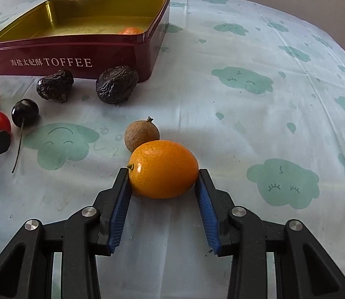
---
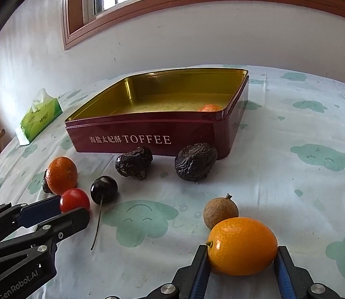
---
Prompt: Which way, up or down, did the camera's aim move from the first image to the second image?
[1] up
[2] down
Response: 1

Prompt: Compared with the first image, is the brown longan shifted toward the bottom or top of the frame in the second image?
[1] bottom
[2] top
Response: 1

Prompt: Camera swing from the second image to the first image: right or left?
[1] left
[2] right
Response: 2

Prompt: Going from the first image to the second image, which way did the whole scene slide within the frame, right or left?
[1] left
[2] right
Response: 2

